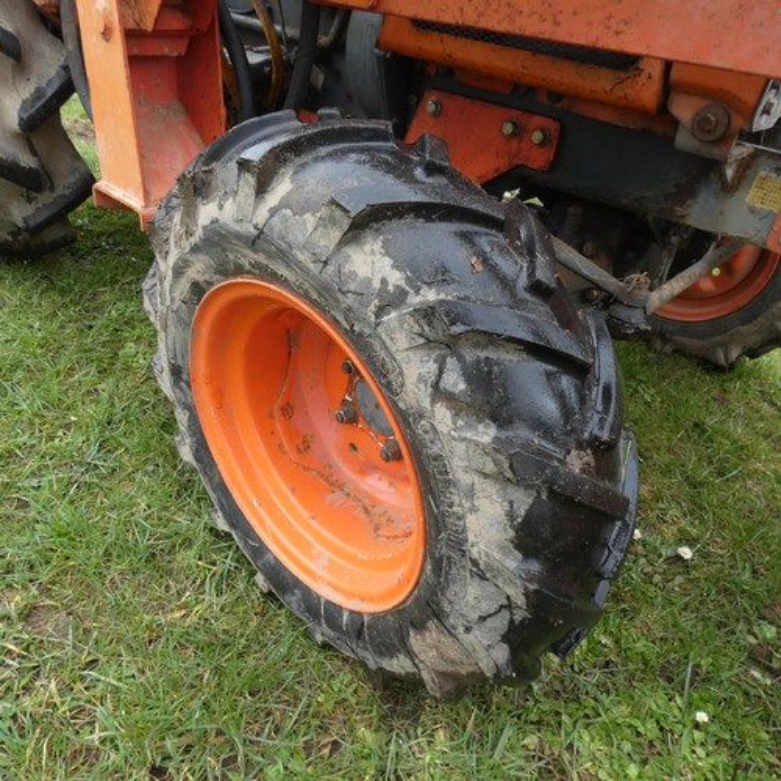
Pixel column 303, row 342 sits 125.5 cm from the camera.
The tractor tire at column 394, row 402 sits 99.5 cm from the camera.
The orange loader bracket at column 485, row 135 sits 125.3 cm from the camera.
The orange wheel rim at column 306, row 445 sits 129.1 cm from the camera.
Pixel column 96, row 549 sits 128.0 cm from the camera.
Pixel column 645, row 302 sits 125.9 cm from the camera.
